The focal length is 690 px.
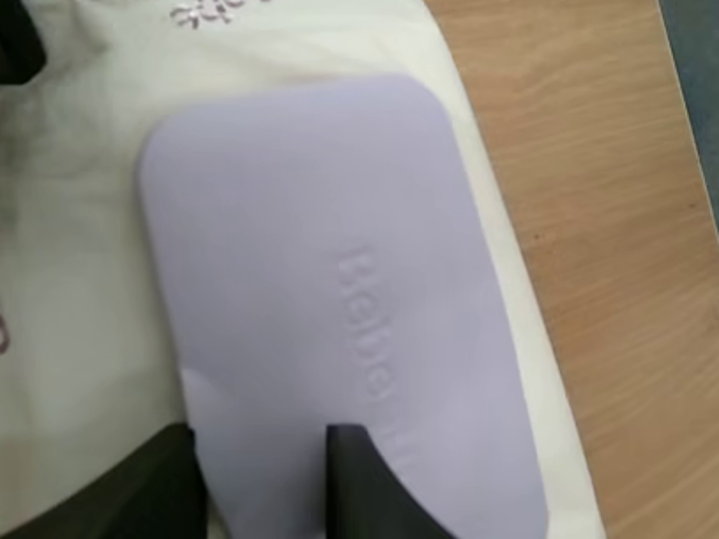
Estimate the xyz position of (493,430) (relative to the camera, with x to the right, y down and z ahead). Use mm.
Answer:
(27, 32, 137)

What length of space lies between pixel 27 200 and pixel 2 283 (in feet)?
0.049

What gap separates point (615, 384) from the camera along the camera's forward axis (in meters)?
0.258

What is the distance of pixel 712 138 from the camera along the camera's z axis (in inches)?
11.31

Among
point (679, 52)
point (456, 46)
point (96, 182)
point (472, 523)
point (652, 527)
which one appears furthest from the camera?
point (679, 52)

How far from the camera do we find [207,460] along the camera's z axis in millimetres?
110

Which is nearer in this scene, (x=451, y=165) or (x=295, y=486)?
(x=295, y=486)

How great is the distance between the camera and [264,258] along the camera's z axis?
4.53 inches

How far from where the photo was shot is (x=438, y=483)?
5.05 inches

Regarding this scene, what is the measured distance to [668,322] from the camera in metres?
0.274

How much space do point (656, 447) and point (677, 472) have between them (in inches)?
0.60

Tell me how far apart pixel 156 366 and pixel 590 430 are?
0.187 meters

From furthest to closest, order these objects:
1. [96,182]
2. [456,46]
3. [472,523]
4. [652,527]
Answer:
[652,527], [456,46], [472,523], [96,182]

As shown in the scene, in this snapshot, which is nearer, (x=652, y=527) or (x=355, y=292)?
(x=355, y=292)

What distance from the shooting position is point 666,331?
27.3 centimetres

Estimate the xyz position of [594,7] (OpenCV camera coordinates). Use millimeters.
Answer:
(92, -103, 269)

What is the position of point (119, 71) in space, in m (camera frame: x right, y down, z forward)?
(-0.040, -0.033, 0.112)

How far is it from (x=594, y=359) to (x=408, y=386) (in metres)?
0.150

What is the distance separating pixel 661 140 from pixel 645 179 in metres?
0.020

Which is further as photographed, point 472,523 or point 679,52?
point 679,52

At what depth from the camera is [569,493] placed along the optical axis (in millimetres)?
152

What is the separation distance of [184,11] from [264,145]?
0.032 meters

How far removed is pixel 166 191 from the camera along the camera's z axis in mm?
109
